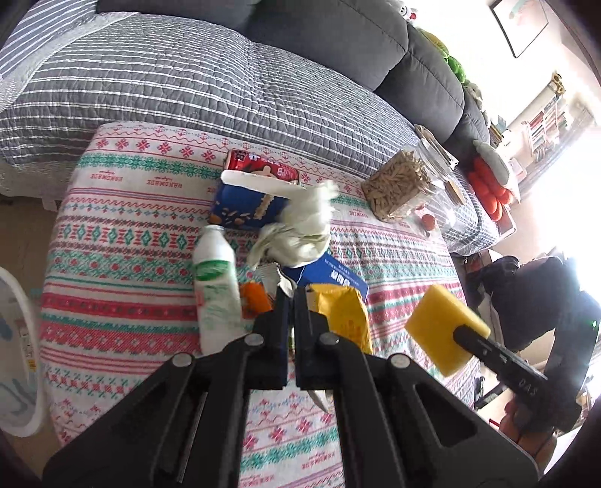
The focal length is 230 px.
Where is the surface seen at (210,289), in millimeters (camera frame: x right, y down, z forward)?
(-54, 36, 147)

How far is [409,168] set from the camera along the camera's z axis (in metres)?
0.324

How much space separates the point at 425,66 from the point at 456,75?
357 mm

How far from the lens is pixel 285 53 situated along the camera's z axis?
536 mm

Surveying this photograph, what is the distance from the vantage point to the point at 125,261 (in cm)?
16.5

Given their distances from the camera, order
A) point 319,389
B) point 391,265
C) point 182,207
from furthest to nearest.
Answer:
point 391,265
point 182,207
point 319,389

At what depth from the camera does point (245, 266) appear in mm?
226

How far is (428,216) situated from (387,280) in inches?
10.75

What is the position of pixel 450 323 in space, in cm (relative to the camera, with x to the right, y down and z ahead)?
(14.7, 8.1, 16.4)

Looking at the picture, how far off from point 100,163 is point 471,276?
183.6 cm

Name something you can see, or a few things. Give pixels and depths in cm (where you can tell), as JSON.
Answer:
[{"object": "blue snack box", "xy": [243, 210], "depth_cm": 21.7}, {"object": "red can", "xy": [263, 169]}, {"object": "orange wrapper", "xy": [253, 303], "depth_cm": 20.1}, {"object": "green label", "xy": [215, 292], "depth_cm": 14.6}, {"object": "blue packet", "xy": [331, 277], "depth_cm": 24.8}, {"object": "patterned tablecloth", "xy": [124, 240], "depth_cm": 17.2}]

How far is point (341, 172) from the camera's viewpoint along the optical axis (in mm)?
392

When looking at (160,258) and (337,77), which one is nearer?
(160,258)

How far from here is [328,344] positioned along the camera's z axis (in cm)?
7.5

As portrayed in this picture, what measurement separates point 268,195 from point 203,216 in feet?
0.244

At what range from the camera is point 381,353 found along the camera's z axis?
9.85 inches

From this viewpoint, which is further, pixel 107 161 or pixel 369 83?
pixel 369 83

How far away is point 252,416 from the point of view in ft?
0.503
